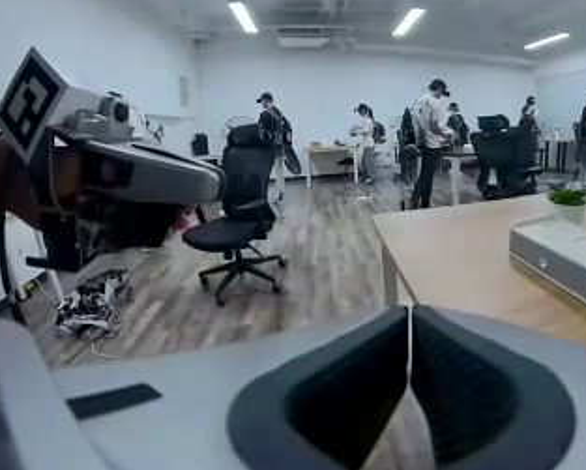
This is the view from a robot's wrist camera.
From the viewpoint of this photo, the box at 570,255 is 1.2 feet away.
Seen from the camera, pixel 154,257 lies at a depth of 10.1 feet.
Pixel 216,49 is at a depth of 17.6 feet.
From the look of it, pixel 504,233 is 2.2 feet from the camera.
Comparing pixel 405,79 and pixel 236,12, the smaller distance from the camera belongs to pixel 236,12.
